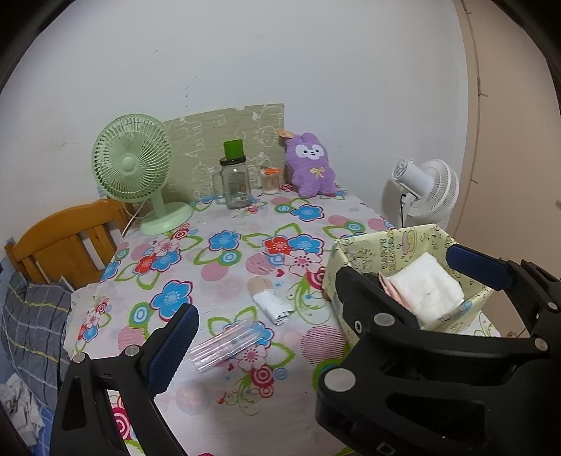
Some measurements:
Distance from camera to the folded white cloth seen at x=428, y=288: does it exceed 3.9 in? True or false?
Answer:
True
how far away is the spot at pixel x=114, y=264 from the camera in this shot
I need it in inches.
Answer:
It's 16.2 in away.
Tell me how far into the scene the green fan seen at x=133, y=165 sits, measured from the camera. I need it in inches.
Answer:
14.3 in or so.
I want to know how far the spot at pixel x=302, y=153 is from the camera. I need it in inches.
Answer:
I'd say 23.7 in.
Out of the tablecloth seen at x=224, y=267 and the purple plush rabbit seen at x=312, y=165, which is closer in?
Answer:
It looks like the tablecloth is nearer.
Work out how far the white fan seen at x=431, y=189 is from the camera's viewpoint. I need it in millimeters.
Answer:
The camera is 662 mm from the white fan seen at x=431, y=189.
